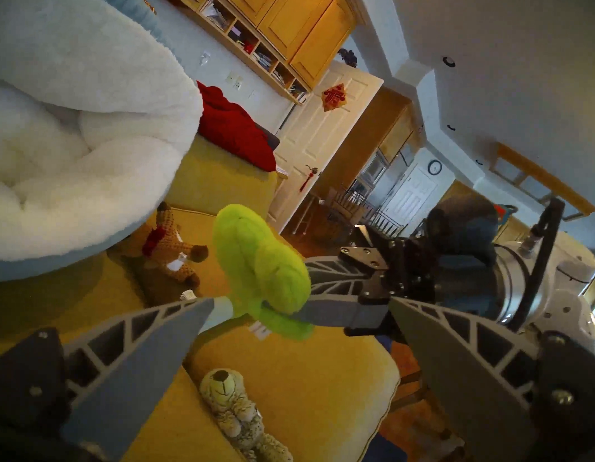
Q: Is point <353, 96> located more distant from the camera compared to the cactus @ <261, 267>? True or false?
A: true
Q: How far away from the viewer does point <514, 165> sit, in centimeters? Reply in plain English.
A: The camera is separated from point <514, 165> by 326.1 cm.
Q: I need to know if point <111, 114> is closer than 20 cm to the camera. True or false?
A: false
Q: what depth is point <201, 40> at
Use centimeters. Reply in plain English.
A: Measured from the camera, point <201, 40> is 186.3 cm away.
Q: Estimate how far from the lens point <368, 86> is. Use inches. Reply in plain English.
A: The estimated depth of point <368, 86> from the camera is 101.9 in.
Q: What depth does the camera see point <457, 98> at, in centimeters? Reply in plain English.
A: The camera is separated from point <457, 98> by 311.0 cm.
